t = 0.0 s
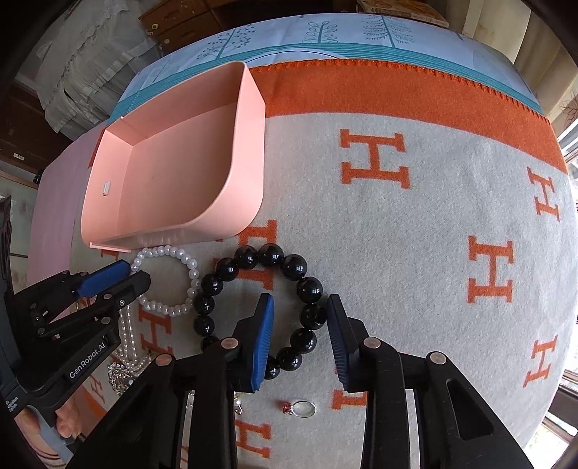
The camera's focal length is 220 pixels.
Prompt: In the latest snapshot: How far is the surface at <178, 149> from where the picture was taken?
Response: 168 mm

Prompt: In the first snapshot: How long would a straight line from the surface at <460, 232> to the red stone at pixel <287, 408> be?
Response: 168 mm

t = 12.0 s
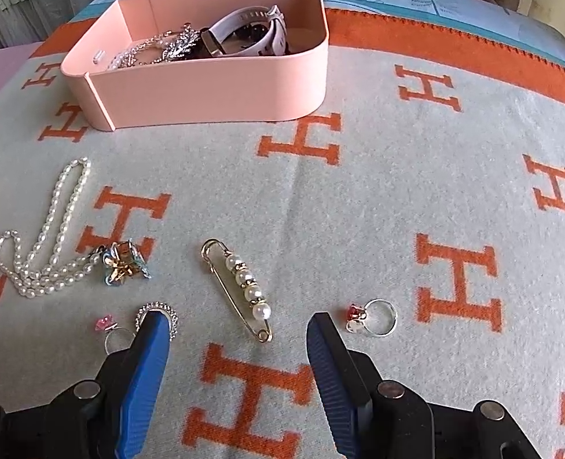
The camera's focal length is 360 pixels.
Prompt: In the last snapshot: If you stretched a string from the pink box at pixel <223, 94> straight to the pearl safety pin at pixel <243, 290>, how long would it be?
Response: 114 mm

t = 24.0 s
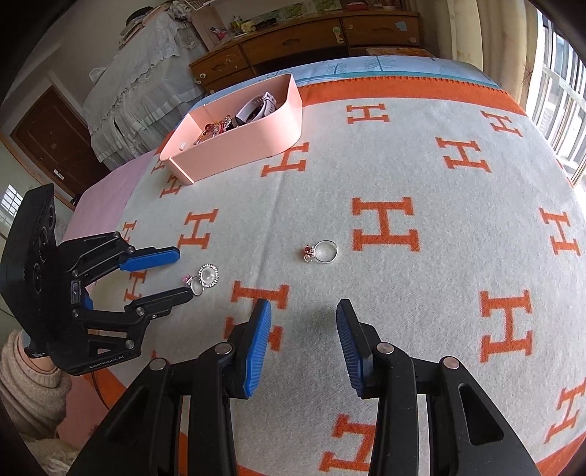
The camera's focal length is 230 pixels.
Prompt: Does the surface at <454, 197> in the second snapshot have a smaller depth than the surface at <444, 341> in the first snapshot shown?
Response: No

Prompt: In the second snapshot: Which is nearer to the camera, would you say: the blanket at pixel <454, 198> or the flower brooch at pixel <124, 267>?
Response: The flower brooch

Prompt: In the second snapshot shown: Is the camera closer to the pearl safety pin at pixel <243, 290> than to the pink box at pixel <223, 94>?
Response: Yes

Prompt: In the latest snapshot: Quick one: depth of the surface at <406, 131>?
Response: 184 mm

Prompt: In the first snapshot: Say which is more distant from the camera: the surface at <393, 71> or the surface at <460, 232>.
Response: The surface at <393, 71>

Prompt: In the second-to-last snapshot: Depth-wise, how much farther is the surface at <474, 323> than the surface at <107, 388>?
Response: 70 mm

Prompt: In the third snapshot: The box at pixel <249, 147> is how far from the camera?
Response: 208 mm

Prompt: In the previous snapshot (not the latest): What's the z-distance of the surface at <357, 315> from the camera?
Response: 143 mm

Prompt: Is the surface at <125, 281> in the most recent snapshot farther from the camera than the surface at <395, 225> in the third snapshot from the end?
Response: Yes

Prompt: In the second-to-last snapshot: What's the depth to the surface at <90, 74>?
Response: 176 mm

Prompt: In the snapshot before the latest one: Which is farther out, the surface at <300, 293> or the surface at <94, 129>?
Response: The surface at <94, 129>

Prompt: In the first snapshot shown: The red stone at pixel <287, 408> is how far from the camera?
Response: 125 mm

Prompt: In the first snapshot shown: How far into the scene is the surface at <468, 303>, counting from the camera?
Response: 111 mm

